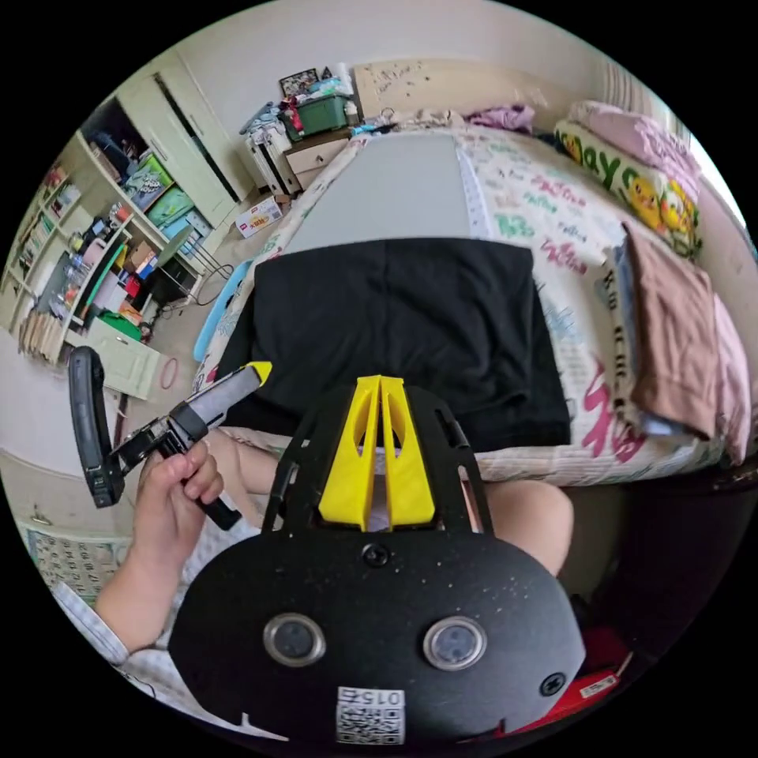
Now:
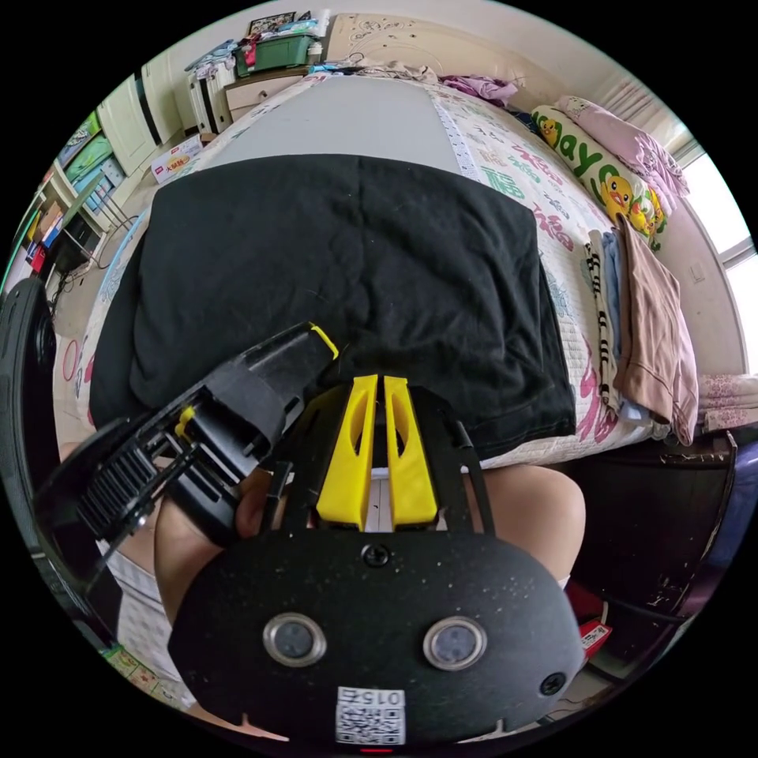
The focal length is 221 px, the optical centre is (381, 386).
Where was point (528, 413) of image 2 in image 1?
[509, 419]
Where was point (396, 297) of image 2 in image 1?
[402, 338]
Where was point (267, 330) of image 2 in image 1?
[327, 359]
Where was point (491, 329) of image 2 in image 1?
[472, 355]
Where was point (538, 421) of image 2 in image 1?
[522, 427]
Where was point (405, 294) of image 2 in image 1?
[408, 336]
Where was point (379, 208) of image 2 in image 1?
[397, 278]
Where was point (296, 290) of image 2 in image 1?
[344, 337]
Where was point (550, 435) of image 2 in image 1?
[544, 443]
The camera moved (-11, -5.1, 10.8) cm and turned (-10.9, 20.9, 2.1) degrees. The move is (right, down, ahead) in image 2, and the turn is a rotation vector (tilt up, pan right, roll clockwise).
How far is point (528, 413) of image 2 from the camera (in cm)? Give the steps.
Same point in image 1: (509, 419)
Lens distortion: too large to triangulate
Depth by eye ≈ 23.7 cm
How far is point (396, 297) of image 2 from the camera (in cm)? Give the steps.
Same point in image 1: (402, 338)
Lens distortion: small
Without the rotation = (402, 338) rotated by (10.9, -20.9, -2.1) degrees = (315, 289)
Disparity in x = 315 - 396 = -81 px
Pixels from centre = 315 - 381 = -66 px
Depth = (focal length * move right - pixels from centre * move ahead) / disparity = (221 * (-11) - (-66) * 10.8) / (-81) = (-2431 - (-712.8)) / (-81) = -1718.2 / (-81) = 21.2 cm
